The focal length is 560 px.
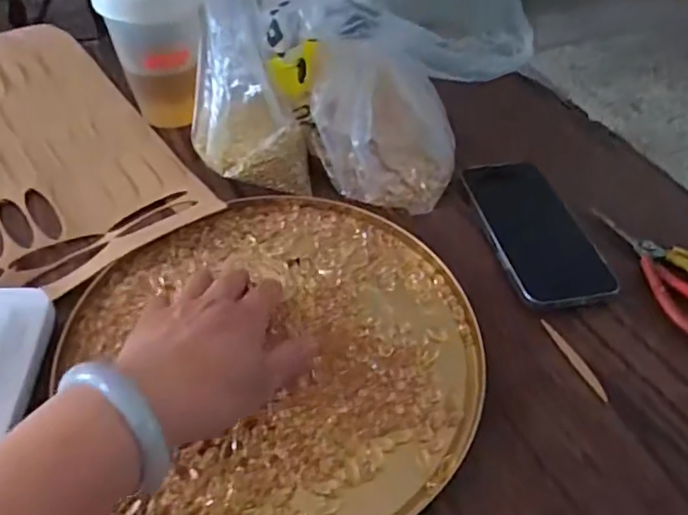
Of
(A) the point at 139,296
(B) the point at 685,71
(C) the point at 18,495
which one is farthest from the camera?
(B) the point at 685,71

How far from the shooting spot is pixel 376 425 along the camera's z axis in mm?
357

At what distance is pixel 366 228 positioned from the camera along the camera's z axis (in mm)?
468

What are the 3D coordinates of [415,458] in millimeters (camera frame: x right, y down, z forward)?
(44, 123, 346)

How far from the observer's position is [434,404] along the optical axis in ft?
1.208

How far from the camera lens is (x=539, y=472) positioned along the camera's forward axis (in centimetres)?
35.3

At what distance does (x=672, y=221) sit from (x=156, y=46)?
0.479 m

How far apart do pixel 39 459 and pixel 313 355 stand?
173 millimetres

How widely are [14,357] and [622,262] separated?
1.458ft

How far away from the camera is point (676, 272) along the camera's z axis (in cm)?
44.9

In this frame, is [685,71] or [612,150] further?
[685,71]

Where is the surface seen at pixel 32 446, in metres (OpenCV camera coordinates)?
(-0.138, 0.083, 0.250)

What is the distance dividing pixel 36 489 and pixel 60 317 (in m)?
0.174

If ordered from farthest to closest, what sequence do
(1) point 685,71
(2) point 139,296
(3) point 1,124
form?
(1) point 685,71
(3) point 1,124
(2) point 139,296

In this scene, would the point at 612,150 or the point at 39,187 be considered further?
the point at 612,150

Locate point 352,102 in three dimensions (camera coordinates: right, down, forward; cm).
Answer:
(0.7, -12.8, 46.9)

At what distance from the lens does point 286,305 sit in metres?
0.407

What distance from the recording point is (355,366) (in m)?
0.378

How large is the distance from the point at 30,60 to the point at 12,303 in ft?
1.167

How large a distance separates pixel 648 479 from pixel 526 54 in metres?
0.395

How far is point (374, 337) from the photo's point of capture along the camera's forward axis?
0.394 m

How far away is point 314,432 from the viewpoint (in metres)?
0.354

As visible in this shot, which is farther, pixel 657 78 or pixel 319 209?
pixel 657 78
